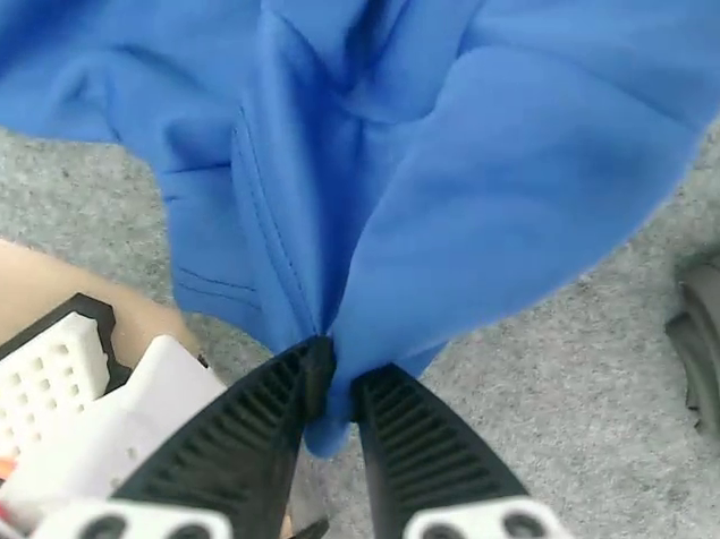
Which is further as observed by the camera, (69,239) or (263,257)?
(69,239)

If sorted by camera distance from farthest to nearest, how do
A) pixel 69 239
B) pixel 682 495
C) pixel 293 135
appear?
pixel 682 495
pixel 69 239
pixel 293 135

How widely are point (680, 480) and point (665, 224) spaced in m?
0.14

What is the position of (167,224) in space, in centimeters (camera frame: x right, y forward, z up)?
(-6.9, 18.5, 1.6)

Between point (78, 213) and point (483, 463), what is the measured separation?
16.4 cm

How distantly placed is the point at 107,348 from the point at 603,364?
0.21 meters

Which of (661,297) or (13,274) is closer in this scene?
(13,274)

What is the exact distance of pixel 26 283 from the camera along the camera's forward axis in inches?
7.65

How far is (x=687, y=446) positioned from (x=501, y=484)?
0.22 metres

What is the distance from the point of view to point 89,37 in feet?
0.54

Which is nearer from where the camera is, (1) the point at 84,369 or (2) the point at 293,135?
(2) the point at 293,135

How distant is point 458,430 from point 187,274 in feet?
0.41

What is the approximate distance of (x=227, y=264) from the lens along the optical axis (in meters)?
0.18

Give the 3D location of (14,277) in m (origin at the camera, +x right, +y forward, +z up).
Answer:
(-0.128, 0.193, -0.003)

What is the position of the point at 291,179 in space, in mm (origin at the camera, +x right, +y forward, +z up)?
(-20, 148, 26)

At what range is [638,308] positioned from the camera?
21.6cm

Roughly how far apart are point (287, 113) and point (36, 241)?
109 mm

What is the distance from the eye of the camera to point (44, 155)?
178 mm

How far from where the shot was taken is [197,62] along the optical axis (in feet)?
0.55

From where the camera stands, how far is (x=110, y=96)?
0.17 meters

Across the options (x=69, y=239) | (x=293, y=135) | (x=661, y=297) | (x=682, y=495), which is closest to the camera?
(x=293, y=135)

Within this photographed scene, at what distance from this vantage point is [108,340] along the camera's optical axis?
20.4cm

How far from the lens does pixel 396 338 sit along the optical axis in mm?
129
